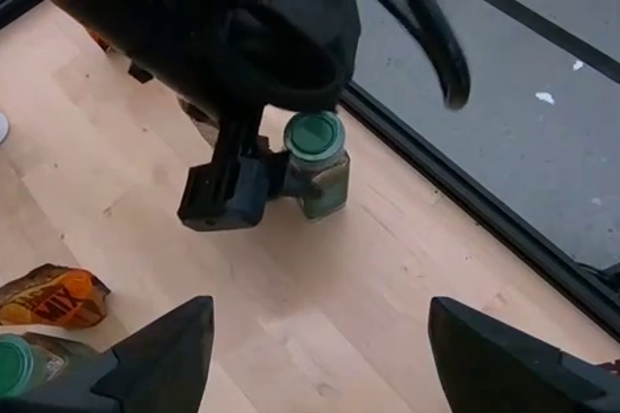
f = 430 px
[request] If the gripper slid straight sideways into the green-lidded jar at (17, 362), which side of the green-lidded jar, as the camera sees it, would not take the hit, right or left?
[reply] Left.
[request] Swinging the camera right or left: which one points it more at the green-lidded jar?
[reply] Left.
